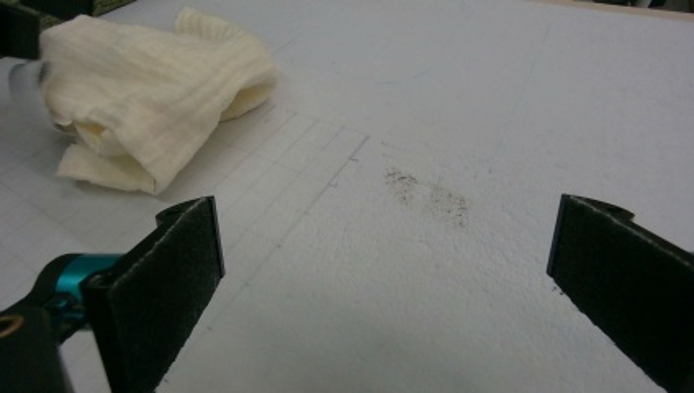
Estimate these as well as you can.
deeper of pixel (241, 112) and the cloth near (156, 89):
Pixel (241, 112).
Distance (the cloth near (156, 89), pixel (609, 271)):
20.1cm.
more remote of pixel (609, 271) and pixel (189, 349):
Pixel (189, 349).
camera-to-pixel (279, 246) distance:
17.7cm.
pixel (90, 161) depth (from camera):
19.8cm.
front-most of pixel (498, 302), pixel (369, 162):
Pixel (498, 302).
